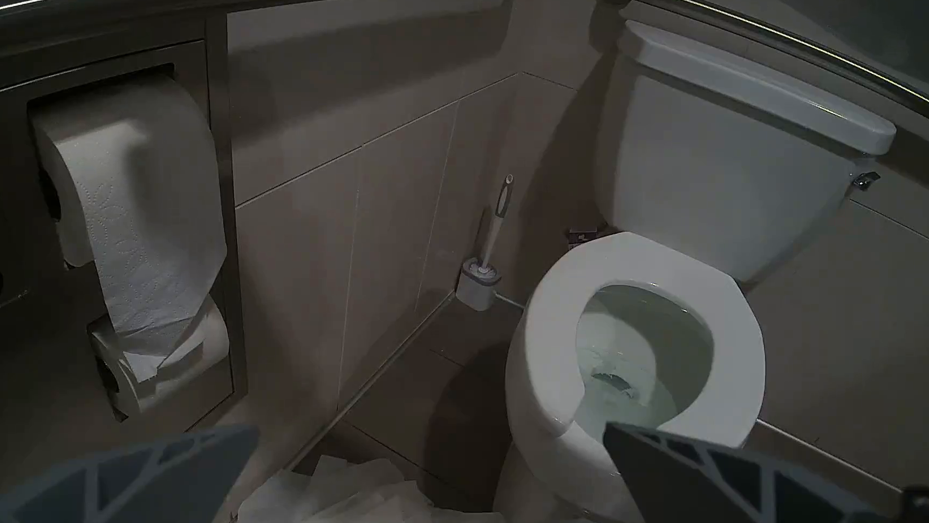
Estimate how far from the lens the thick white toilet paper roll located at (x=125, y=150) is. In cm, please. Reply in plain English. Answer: The thick white toilet paper roll located at (x=125, y=150) appears at a camera distance of 36 cm.
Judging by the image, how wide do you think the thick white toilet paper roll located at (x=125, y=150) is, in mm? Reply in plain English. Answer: The real-world width of the thick white toilet paper roll located at (x=125, y=150) is close to 126 mm.
